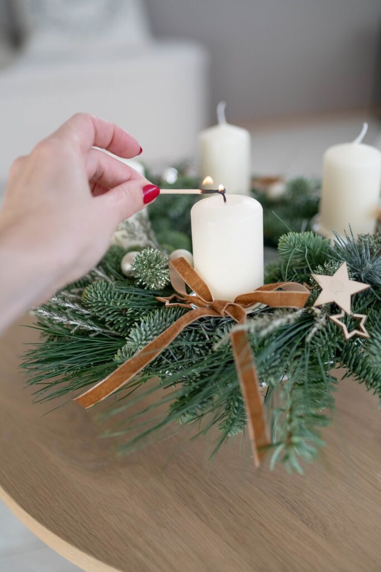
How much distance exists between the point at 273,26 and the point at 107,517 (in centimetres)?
304

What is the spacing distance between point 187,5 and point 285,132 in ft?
3.05

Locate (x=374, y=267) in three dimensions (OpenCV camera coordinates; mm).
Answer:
(210, -21, 565)

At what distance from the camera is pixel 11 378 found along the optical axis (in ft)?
2.27

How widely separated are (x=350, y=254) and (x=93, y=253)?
31 cm

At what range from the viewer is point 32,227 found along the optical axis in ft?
1.36

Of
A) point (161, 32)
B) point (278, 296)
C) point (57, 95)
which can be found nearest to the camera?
point (278, 296)

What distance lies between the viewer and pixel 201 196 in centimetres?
100

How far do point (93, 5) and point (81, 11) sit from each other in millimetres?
64

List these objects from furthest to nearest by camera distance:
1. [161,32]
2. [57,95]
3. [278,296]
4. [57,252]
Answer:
[161,32] > [57,95] > [278,296] > [57,252]

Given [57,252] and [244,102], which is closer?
[57,252]

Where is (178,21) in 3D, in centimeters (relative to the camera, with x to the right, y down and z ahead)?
(-7, -152, 286)

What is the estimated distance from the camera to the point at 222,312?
1.72ft

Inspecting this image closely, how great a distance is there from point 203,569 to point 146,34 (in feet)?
8.76

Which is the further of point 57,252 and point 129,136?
point 129,136

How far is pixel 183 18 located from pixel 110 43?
63cm

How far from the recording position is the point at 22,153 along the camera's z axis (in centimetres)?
237

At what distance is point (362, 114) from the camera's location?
327 cm

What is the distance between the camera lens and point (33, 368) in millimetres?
563

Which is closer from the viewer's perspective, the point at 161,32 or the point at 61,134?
the point at 61,134

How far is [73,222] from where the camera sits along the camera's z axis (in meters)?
0.43

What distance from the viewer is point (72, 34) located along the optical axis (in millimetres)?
2402

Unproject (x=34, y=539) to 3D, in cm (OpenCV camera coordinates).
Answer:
(-21, 35, 68)
